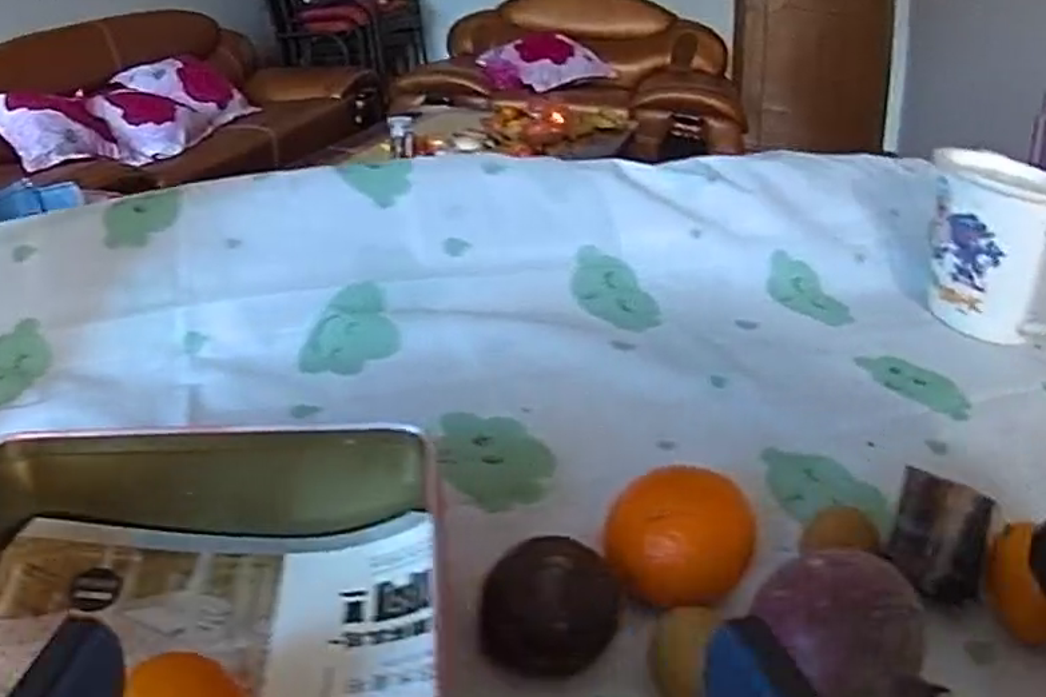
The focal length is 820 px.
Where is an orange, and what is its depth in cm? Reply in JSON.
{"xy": [681, 532], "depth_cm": 22.1}
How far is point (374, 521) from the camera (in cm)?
25.8
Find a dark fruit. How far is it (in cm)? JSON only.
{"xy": [548, 616], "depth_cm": 20.8}
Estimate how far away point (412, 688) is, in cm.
20.7
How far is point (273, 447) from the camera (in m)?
0.245
